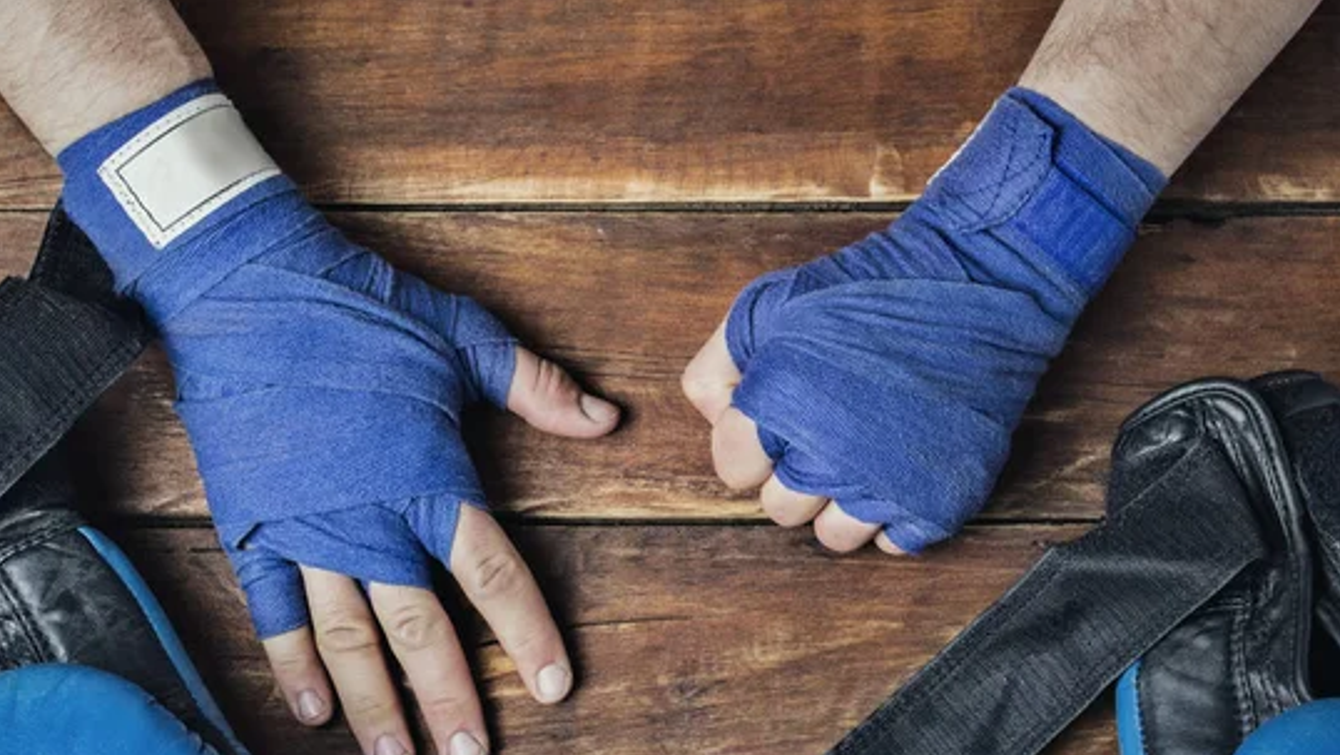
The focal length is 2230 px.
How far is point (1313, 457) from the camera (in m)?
0.74
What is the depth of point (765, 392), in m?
0.74
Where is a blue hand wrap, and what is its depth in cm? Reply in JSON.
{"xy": [300, 372], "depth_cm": 75.1}
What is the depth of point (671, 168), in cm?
81.8
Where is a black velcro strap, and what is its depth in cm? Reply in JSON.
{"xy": [11, 382], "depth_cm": 73.4}
